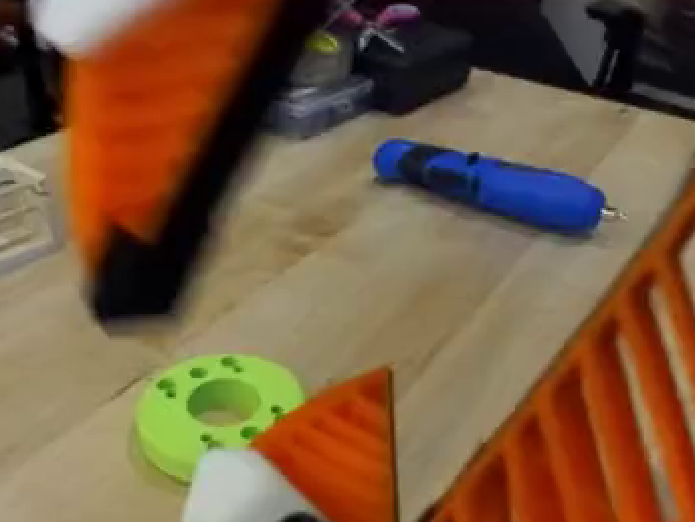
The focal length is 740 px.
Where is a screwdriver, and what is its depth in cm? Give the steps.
Location: (534, 195)
Edges: (491, 211), (505, 162)
Size in pixels = sqrt((505 - 491)^2 + (211 - 162)^2) = 51 px
True size ≈ 4.1 cm
Distance = focal length * true size / size in pixels = 740 * 4.1 / 51 = 59.5 cm
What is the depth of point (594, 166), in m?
0.748
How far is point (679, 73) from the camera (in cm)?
165.9
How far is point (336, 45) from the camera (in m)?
0.780
